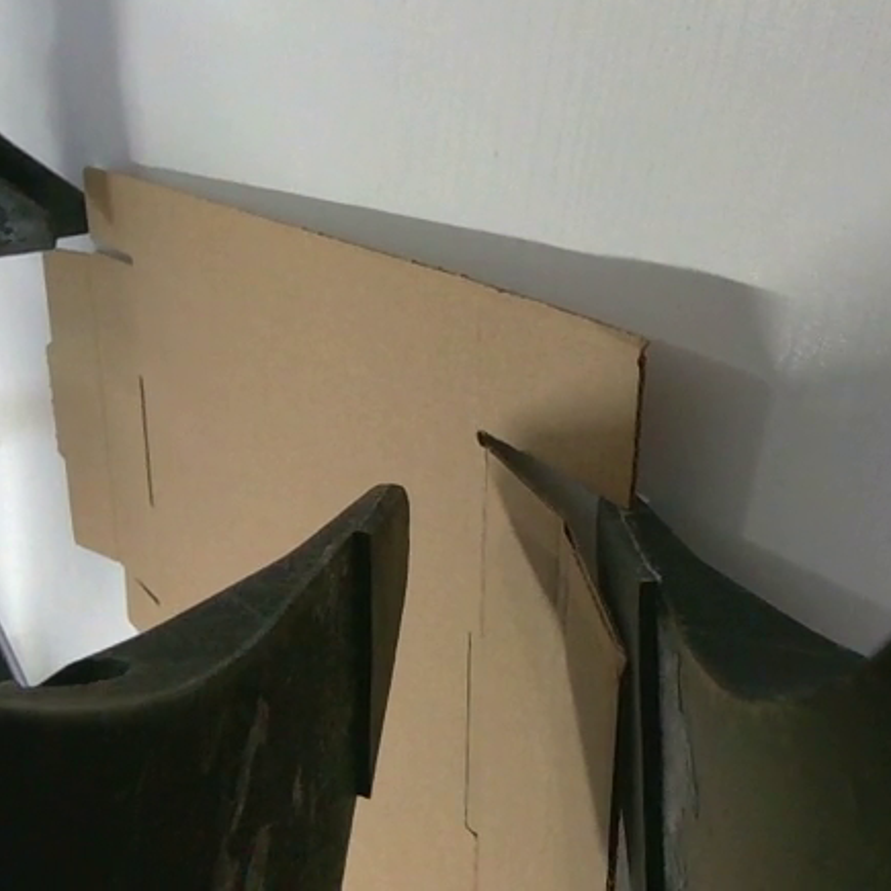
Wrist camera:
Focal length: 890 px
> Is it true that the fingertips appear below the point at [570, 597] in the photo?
no
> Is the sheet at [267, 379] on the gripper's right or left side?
left
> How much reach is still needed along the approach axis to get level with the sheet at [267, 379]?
7.3 centimeters
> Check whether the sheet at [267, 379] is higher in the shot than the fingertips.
yes
